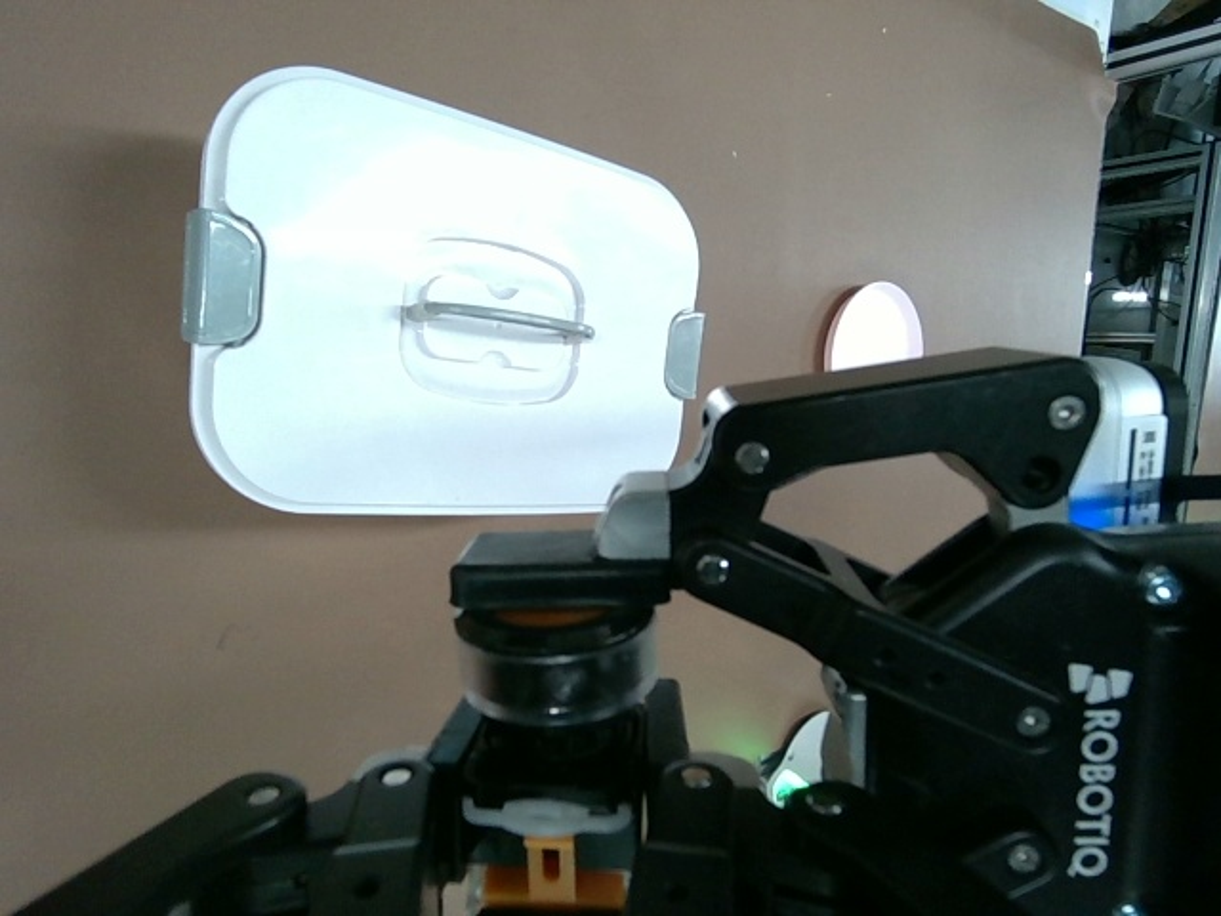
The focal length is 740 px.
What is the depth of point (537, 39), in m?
0.604
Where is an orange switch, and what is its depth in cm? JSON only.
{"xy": [556, 672], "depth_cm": 11.6}
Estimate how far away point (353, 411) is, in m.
0.411
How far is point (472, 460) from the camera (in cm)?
45.9
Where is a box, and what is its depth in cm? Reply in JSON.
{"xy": [323, 409], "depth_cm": 40.1}
